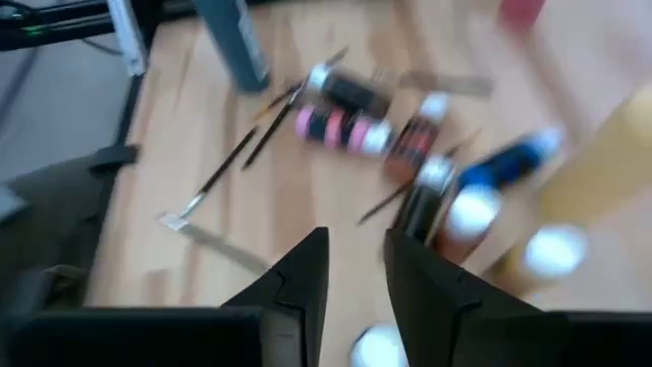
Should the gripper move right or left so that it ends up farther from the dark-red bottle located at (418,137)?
left
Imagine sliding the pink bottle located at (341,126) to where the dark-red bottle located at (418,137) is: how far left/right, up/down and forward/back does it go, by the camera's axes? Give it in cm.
right: 7.5 cm, down: 1.3 cm, back: 1.5 cm
